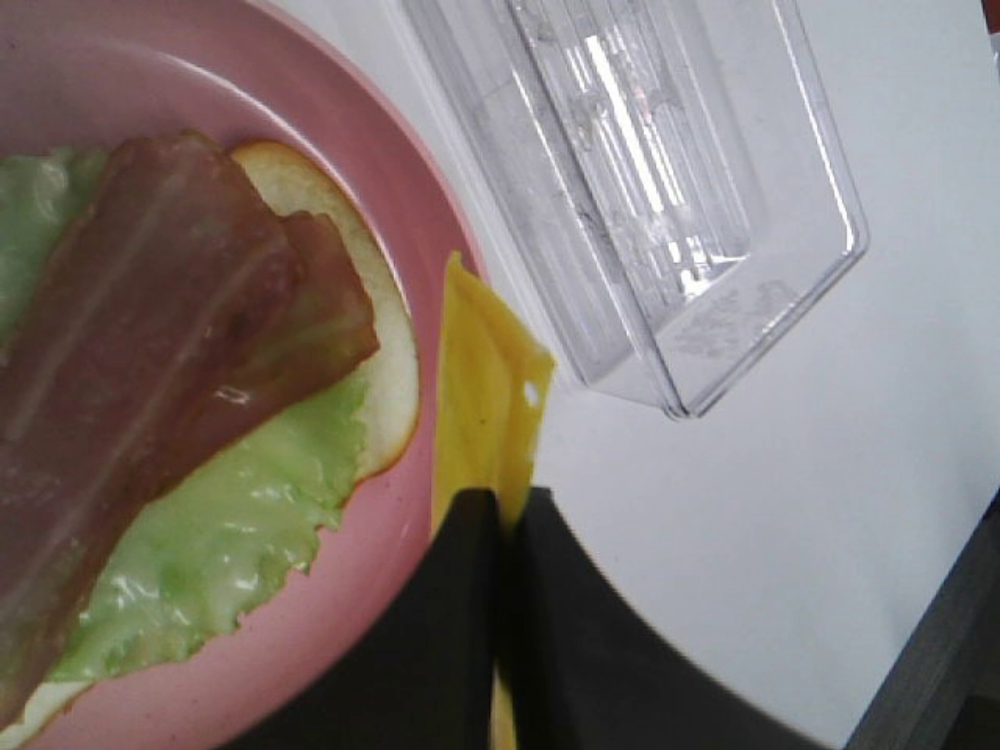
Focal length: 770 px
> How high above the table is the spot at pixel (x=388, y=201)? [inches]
around 0.8 in
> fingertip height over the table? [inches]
around 4.9 in
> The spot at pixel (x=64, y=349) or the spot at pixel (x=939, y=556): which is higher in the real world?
the spot at pixel (x=64, y=349)
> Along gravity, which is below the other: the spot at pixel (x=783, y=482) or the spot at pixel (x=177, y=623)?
the spot at pixel (x=783, y=482)
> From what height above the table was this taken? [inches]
around 8.8 in
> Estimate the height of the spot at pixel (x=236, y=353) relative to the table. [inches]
around 1.5 in
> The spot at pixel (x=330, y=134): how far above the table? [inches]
around 0.7 in
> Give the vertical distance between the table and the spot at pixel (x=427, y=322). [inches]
around 0.8 in
